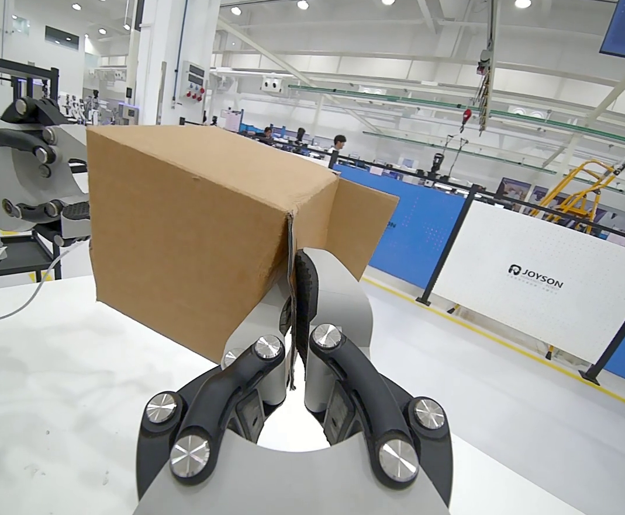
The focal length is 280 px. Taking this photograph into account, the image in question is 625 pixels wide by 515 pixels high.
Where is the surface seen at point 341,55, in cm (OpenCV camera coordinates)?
(46.9, -360.7, 512.1)

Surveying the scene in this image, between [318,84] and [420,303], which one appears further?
[318,84]

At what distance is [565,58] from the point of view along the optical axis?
3.813m

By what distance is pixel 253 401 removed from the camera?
0.079 meters

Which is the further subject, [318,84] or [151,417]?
[318,84]

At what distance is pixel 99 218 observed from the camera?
124 millimetres

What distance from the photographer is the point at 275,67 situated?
552.1cm

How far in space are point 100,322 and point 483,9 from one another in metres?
5.364

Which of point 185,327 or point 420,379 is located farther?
point 420,379

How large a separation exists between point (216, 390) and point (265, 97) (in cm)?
653.5

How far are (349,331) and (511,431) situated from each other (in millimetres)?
1797

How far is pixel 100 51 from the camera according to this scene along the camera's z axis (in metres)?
5.005

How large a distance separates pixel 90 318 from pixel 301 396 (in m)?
0.340

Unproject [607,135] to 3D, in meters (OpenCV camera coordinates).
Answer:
(4.405, -1.838, 4.097)

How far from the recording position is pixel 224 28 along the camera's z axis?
501.1cm

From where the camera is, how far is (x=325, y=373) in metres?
0.082

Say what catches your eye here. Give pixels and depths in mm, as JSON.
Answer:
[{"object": "carton", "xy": [182, 217], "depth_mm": 114}]

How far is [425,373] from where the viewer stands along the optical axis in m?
1.643
